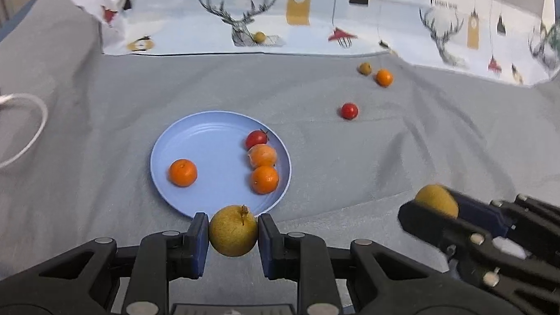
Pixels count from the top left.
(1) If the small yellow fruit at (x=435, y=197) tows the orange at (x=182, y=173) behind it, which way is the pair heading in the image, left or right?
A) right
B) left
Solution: A) right
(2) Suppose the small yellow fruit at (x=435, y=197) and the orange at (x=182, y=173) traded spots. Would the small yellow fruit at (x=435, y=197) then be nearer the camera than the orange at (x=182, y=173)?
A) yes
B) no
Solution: B) no
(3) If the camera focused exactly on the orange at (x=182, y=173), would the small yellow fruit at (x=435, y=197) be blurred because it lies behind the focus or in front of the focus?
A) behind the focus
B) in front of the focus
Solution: B) in front of the focus
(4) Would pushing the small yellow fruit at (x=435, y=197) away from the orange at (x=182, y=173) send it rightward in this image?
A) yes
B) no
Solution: A) yes
